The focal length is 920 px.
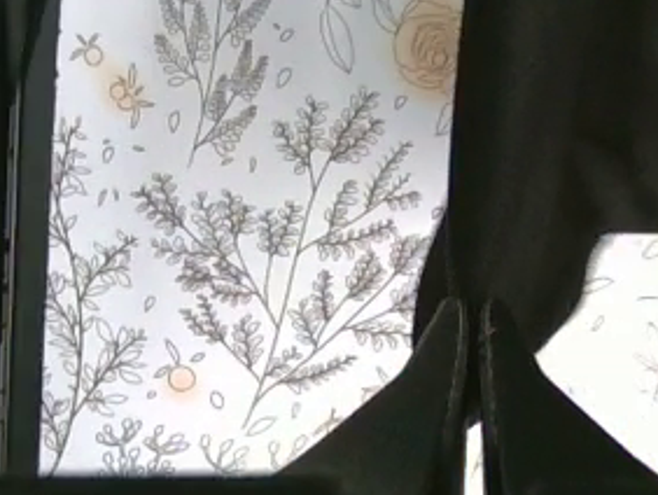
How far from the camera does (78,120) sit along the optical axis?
0.982 feet

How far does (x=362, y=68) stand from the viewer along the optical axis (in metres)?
0.29

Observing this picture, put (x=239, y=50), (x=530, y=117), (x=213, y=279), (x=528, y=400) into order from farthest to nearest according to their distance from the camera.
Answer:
1. (x=213, y=279)
2. (x=239, y=50)
3. (x=530, y=117)
4. (x=528, y=400)

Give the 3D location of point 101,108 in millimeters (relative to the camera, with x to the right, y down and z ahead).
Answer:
(-69, -43, 298)

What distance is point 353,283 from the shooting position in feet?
1.00

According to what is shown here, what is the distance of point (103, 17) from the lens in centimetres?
29.0

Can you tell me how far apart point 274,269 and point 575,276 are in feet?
0.32

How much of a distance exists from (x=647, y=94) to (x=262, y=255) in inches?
5.25

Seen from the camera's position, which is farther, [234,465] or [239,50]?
[234,465]

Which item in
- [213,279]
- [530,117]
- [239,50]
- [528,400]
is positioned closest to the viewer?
[528,400]

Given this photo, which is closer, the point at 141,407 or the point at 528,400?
the point at 528,400

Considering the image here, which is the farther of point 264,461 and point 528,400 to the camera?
point 264,461

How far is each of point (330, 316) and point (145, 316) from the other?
60 mm

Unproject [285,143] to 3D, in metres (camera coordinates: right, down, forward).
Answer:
(-0.013, -0.033, 0.295)

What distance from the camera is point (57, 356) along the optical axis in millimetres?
323

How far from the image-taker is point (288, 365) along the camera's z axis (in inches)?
12.46

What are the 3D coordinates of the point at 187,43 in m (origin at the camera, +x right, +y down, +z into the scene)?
(-0.042, -0.063, 0.289)

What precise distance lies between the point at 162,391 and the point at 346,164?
100 mm

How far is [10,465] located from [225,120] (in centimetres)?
14.2

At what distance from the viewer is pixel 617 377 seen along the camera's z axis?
1.008 feet

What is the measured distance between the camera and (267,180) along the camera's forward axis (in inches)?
11.78

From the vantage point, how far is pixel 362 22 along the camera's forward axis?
0.926 feet

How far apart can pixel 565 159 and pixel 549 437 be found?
19.4 centimetres
